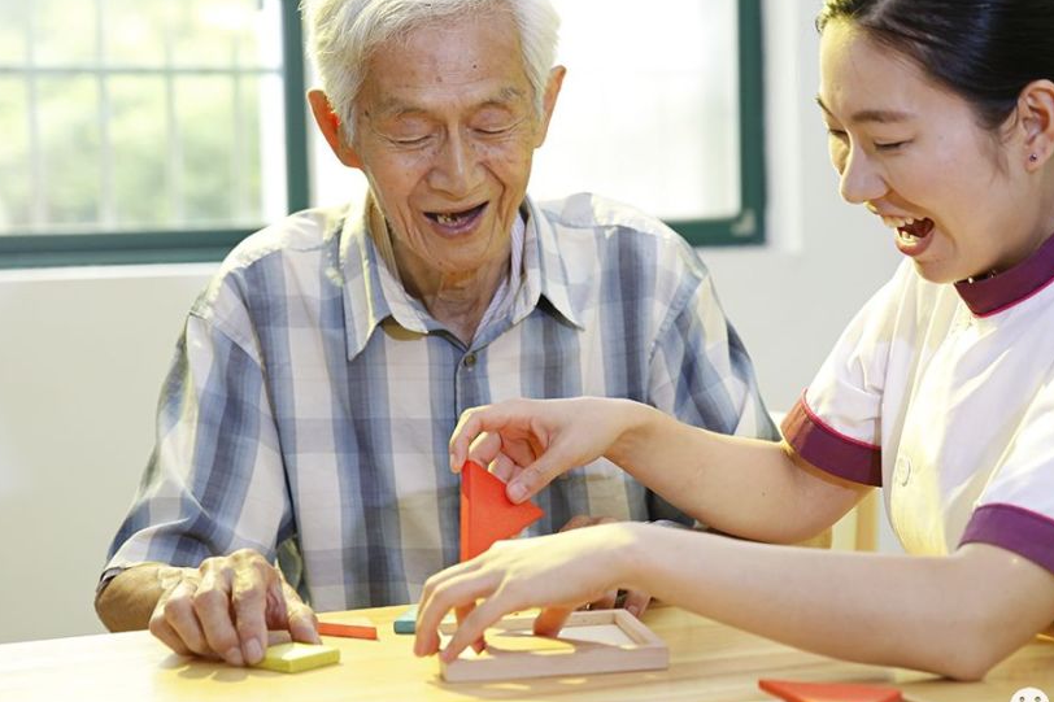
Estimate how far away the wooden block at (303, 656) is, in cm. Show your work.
Edge pixels: (263, 658), (340, 657)
Actual size ≈ 6.7 cm
Size in the image = √((340 − 263)² + (658 − 657)²) = 77 px
Focal length ≈ 1580 px
Distance = focal length × actual size / size in the image = 1580 × 6.7 / 77 = 137.5 cm
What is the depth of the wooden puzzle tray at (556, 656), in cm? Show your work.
Edge pixels: (439, 666), (668, 648)
Actual size ≈ 19.4 cm
Size in the image = √((668 − 439)² + (666 − 648)²) = 230 px
Distance = focal length × actual size / size in the image = 1580 × 19.4 / 230 = 133.3 cm
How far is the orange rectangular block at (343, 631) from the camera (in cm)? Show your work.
Edge pixels: (316, 628), (377, 632)
Actual size ≈ 5.7 cm
Size in the image = √((377 − 316)² + (632 − 628)²) = 61 px
Distance = focal length × actual size / size in the image = 1580 × 5.7 / 61 = 147.6 cm
